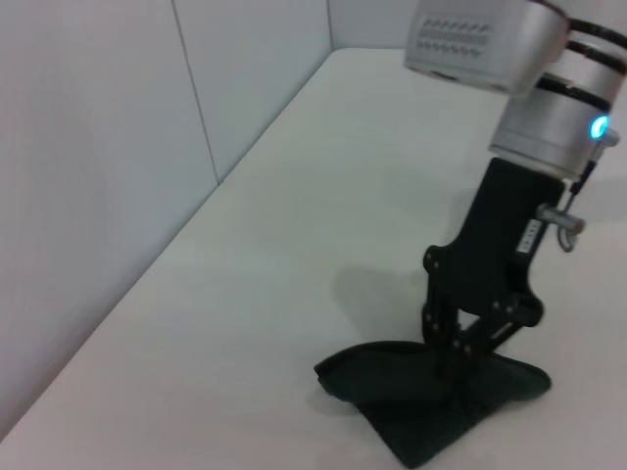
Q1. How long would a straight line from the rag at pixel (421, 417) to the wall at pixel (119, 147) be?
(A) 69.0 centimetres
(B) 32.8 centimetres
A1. (B)

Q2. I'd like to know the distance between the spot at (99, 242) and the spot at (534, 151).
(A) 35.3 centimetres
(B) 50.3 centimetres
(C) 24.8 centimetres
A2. (A)

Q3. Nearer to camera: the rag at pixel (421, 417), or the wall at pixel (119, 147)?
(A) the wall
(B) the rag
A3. (B)

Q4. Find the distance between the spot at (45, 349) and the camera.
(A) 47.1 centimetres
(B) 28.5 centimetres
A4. (A)

